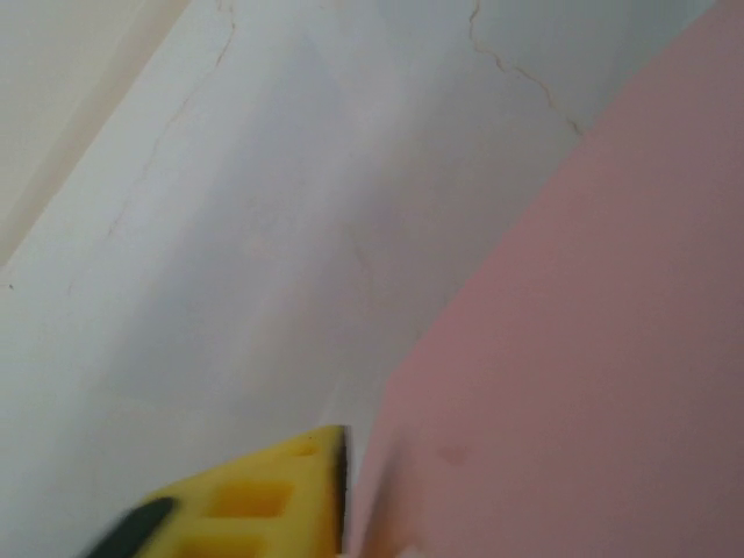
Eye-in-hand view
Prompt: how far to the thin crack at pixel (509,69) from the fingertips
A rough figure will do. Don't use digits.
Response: two hundred thirteen millimetres

